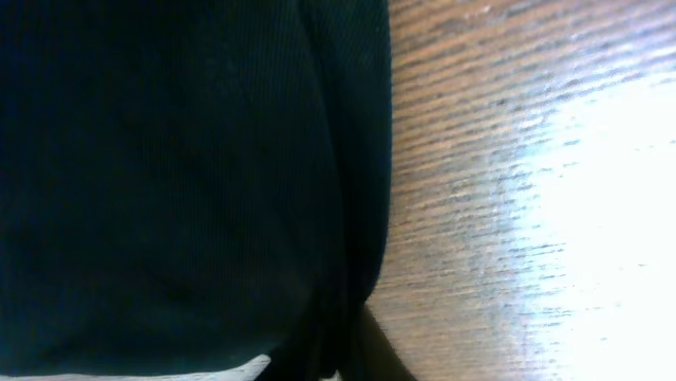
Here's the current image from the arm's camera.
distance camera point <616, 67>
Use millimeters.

About 63mm.

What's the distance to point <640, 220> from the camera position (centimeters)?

It's about 7.3cm away.

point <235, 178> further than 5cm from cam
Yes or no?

yes

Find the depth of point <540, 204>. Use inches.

I'd estimate 3.0in.

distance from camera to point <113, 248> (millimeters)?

About 102mm.

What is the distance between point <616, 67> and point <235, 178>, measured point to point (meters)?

That's roughly 0.082m.

